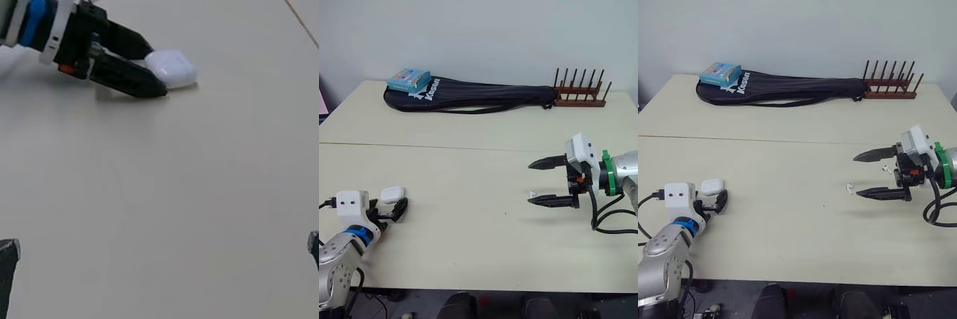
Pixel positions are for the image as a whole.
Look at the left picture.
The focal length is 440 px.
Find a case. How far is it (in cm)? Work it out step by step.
Location: (172, 67)
Opposite edges: (156, 51), (189, 86)
Span in the image = √((189 - 156)² + (86 - 51)²) = 48 px
Actual span ≈ 5.1 cm
Depth = focal length · actual span / span in the image = 440 · 5.1 / 48 = 46.8 cm
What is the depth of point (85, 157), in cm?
35.7
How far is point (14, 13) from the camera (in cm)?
37.2
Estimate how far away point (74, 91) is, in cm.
42.3
